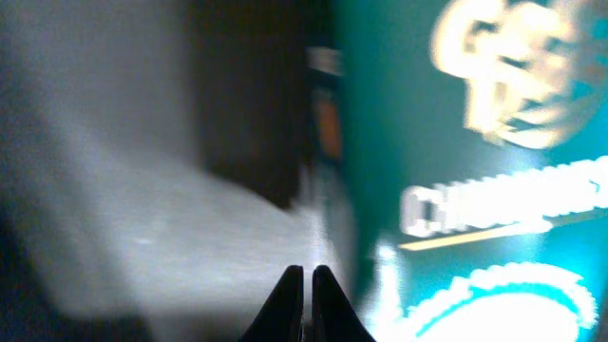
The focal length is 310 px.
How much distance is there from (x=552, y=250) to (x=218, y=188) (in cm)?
9.4

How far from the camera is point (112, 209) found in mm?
102

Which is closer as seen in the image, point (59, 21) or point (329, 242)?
point (59, 21)

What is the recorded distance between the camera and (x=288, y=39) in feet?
0.30

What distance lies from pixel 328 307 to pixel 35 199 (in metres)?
0.10

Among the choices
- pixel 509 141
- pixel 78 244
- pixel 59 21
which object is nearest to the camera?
pixel 509 141

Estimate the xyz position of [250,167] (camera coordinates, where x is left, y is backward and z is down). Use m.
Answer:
(0.019, -0.103, -0.001)

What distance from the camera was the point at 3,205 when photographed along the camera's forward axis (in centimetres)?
9.7

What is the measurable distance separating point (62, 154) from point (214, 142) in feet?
0.15

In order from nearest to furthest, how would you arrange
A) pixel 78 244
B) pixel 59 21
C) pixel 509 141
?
pixel 509 141 → pixel 59 21 → pixel 78 244

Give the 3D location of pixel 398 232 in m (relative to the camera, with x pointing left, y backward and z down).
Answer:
(-0.019, -0.065, 0.013)

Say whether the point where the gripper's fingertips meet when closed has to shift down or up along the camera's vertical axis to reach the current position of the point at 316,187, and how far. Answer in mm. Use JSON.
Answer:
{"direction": "up", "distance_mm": 28}

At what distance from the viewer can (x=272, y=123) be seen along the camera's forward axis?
3.89 inches

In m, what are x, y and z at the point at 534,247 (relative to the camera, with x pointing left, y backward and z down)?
(-0.052, -0.070, 0.017)

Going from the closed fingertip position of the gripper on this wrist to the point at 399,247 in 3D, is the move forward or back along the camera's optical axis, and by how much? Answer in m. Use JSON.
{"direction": "back", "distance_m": 0.029}

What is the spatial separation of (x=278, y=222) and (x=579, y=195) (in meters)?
0.08

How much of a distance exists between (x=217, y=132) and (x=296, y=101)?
2.7cm

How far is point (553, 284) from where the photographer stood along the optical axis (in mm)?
75

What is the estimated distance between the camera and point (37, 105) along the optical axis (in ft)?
0.29

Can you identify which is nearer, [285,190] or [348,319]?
[348,319]

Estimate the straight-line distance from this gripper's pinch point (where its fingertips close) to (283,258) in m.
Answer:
0.02

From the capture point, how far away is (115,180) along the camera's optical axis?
99mm

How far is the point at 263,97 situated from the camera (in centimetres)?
9.6

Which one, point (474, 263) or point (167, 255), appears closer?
point (474, 263)

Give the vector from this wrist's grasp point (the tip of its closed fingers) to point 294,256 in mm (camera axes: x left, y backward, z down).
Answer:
(3, -23, -1)

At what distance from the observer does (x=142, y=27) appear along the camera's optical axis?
0.09 meters

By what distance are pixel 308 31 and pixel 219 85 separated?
0.101ft
